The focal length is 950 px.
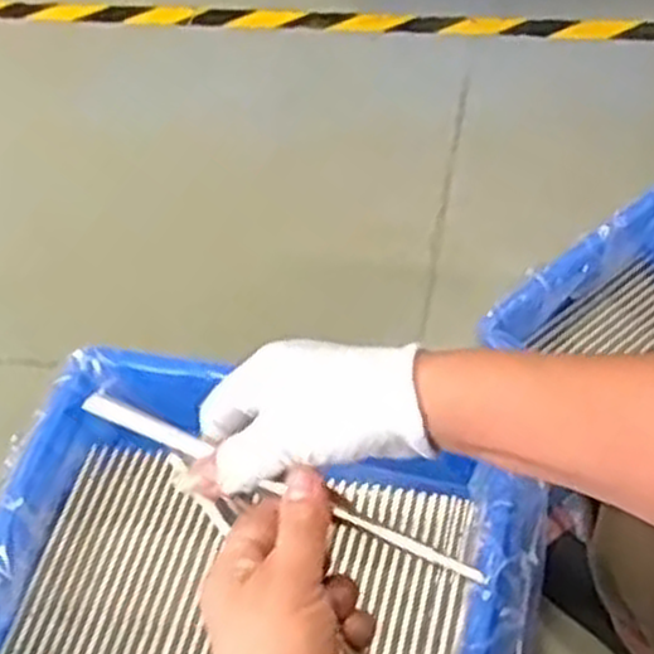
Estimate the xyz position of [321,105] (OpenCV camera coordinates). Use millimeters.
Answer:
(-6, -299, 1271)

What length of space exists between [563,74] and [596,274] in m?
0.431

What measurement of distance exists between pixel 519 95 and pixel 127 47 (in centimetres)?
56.5

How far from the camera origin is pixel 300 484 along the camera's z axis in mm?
457

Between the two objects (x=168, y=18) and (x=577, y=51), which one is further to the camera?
(x=168, y=18)

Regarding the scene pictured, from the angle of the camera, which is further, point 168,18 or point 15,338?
point 168,18

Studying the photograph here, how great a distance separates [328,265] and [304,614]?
0.756m

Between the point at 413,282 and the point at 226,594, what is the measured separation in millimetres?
719

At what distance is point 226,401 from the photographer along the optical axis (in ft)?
1.581

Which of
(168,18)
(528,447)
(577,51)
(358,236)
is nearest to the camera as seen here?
(528,447)

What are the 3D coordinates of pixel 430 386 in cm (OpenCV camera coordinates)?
(4.8, 2.7, 43.6)

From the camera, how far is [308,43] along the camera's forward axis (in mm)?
1342

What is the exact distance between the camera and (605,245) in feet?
3.273

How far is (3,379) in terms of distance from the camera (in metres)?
1.148

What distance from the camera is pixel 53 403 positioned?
0.866 metres

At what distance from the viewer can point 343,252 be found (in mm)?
1146

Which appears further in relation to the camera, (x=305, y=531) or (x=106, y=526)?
(x=106, y=526)

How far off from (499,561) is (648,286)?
42.9cm

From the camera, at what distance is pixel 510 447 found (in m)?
0.441

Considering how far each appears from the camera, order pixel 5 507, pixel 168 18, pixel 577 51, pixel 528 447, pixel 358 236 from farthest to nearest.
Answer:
1. pixel 168 18
2. pixel 577 51
3. pixel 358 236
4. pixel 5 507
5. pixel 528 447

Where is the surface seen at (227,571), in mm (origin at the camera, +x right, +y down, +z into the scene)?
(-42, 107, 439)

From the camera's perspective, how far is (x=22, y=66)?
4.538 feet

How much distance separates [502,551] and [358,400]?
13.17 inches
